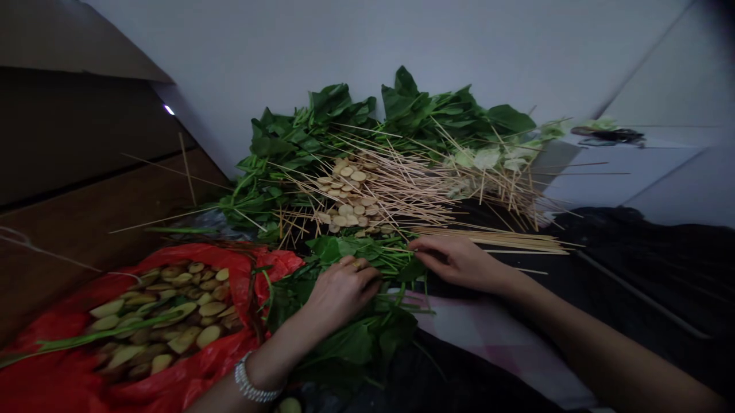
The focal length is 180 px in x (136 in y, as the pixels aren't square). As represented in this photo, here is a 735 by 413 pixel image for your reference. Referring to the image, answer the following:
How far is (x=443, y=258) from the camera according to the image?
241 mm

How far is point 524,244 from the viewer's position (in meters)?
0.374

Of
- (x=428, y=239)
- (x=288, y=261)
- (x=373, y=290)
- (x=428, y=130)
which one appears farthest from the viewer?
(x=428, y=130)

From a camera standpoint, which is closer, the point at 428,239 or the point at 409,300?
the point at 428,239

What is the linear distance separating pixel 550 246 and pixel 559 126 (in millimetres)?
354

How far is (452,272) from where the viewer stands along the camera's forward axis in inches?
8.53

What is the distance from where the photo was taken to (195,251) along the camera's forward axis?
13.57 inches

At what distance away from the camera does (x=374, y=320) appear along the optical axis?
248 mm

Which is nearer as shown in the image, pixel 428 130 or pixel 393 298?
pixel 393 298

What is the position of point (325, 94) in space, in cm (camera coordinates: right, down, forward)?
(-11.1, -34.5, 40.6)

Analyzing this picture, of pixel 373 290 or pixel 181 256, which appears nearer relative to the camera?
pixel 373 290

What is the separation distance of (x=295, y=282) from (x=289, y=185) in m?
0.305

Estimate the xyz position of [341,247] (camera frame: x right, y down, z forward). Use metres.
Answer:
(-0.061, 0.096, 0.339)

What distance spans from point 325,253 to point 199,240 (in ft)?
0.970

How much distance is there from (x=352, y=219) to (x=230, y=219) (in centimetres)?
28.5

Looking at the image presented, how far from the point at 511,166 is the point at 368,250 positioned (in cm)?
40.4

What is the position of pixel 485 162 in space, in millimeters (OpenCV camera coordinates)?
(273, -151, 440)

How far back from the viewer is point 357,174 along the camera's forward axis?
1.323 feet

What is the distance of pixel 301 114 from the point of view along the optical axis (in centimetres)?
43.5

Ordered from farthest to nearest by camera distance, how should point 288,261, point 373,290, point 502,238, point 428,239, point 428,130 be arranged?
point 428,130 → point 502,238 → point 288,261 → point 373,290 → point 428,239

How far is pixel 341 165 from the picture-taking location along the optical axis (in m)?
0.415

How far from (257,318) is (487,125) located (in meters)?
0.650

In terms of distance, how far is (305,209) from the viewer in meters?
0.497
